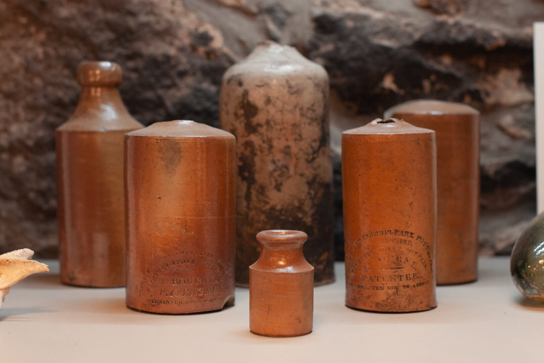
[INFO] the tall stoneware bottle at (280, 152) tip-to-tip length: 24.0 centimeters
[INFO] the tall stoneware bottle at (280, 152) - width: 8.8 centimeters
[INFO] sensor-to-tall stoneware bottle at (280, 152) distance: 103.3 centimeters
